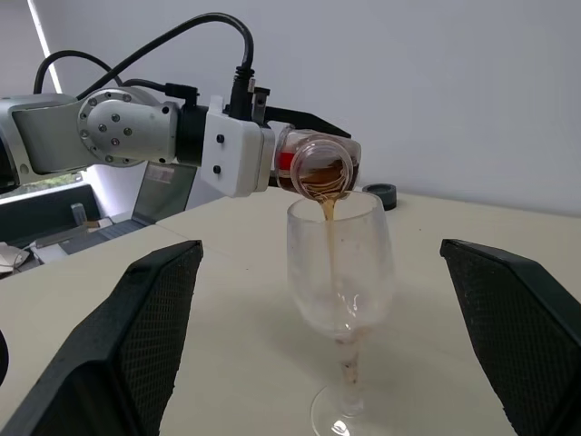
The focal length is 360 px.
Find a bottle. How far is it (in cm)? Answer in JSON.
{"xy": [323, 163], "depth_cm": 23.9}
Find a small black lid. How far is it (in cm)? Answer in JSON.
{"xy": [386, 191], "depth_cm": 66.5}
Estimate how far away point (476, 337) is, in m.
0.09
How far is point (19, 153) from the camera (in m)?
0.25
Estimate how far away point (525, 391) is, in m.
0.07
